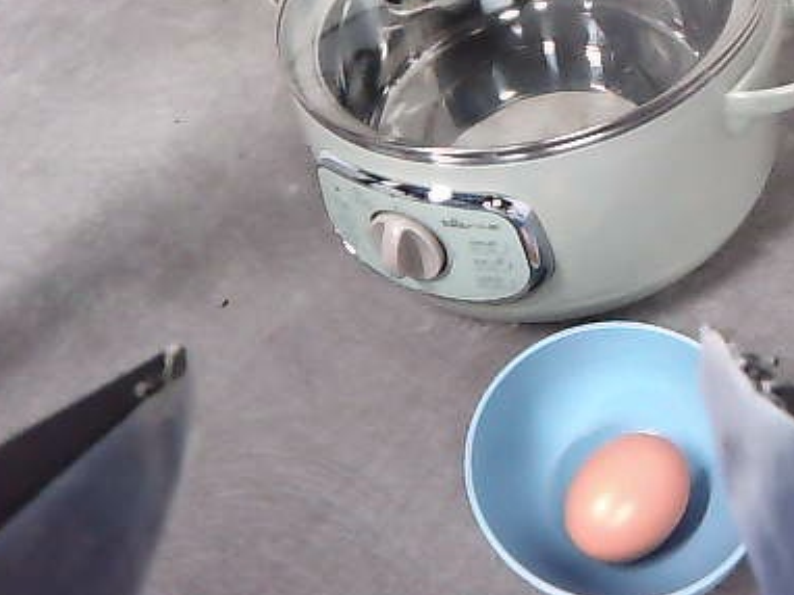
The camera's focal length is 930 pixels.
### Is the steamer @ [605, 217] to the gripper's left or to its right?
Right, that's it.

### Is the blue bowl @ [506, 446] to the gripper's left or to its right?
Right, that's it.

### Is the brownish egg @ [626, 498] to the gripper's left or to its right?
Right, that's it.

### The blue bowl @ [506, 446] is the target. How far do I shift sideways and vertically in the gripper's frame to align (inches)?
Go 0.9 in to the right and 6.8 in down.

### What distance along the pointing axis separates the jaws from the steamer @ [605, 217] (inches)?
9.9 in along the approach axis.

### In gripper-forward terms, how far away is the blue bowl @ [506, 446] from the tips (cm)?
About 21.7 cm along the axis.

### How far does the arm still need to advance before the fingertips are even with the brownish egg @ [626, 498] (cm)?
18.7 cm ahead.

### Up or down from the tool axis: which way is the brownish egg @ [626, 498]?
Move down.

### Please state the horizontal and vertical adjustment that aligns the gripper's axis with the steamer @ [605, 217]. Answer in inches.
Aligning the claw with the steamer @ [605, 217] in the gripper's frame takes 2.6 in to the right and 3.3 in down.

